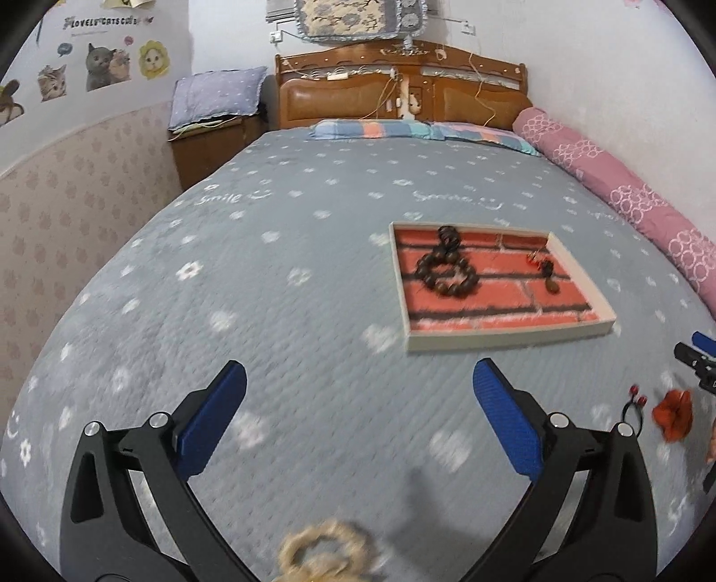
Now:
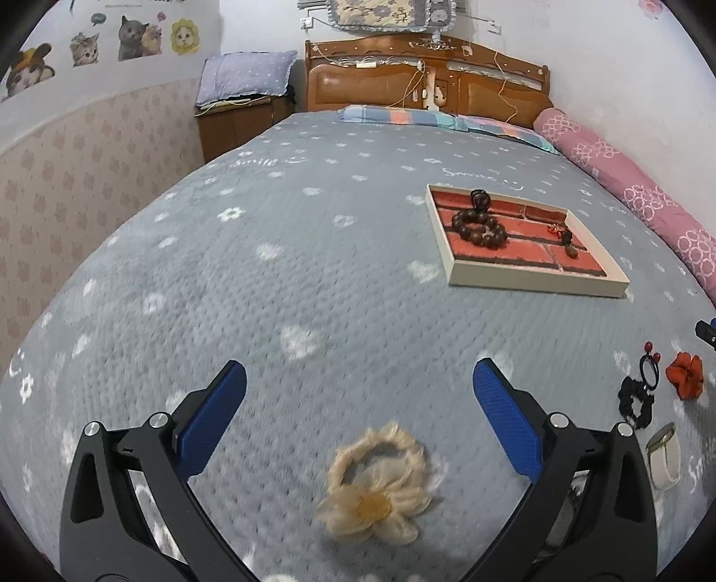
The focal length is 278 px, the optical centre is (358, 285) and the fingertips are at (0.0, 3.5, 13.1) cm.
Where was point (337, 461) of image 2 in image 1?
[286, 547]
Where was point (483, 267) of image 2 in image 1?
[445, 333]
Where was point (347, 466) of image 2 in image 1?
[296, 549]
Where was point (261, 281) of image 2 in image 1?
[214, 359]
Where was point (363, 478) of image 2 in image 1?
[306, 565]
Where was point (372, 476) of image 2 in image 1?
[314, 564]
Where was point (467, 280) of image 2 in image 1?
[428, 345]
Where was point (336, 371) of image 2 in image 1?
[285, 460]
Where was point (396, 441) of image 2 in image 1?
[336, 535]
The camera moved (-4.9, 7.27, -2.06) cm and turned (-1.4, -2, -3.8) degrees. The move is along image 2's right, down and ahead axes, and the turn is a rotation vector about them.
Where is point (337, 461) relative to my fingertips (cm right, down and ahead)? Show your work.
Match in image 1: (286, 547)
Lens distortion: too large to triangulate
Estimated depth ≈ 16.0 cm
Right of the camera ≈ -1.4 cm
Down from the camera ≈ 11.9 cm
From the fingertips = (right, down, depth) - fingertips = (-1.4, 11.9, 16.0) - (0.0, 3.5, 13.1) = (-1.4, 8.4, 2.9) cm
Between the fingers? no
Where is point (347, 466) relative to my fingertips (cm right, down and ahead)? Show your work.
Match in image 1: (296, 549)
Lens distortion: too large to triangulate
Estimated depth ≈ 16.1 cm
Right of the camera ≈ -0.8 cm
Down from the camera ≈ 12.4 cm
From the fingertips = (right, down, depth) - fingertips = (-0.8, 12.4, 16.1) - (0.0, 3.5, 13.1) = (-0.8, 8.9, 3.0) cm
Between the fingers? no
